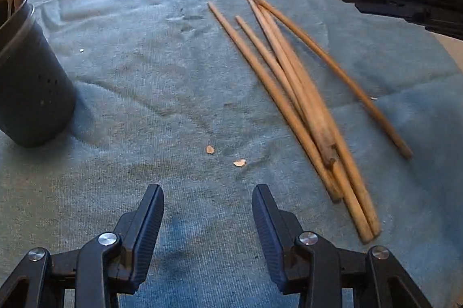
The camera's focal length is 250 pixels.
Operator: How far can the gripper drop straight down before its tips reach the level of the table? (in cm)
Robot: The drop is 2.1 cm.
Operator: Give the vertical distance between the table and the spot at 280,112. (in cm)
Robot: It's 0.0 cm up.
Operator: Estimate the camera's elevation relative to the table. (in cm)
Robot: The camera is at 15.0 cm.
